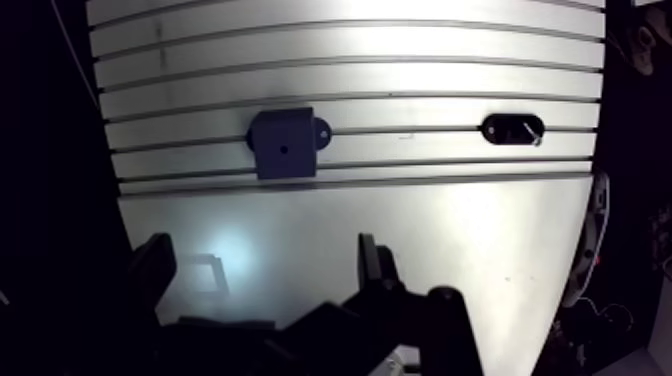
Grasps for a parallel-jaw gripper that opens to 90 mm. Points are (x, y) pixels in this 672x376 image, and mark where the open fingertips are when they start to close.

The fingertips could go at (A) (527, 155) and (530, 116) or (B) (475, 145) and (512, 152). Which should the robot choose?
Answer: A

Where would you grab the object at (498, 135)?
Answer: [[523, 114], [527, 158]]

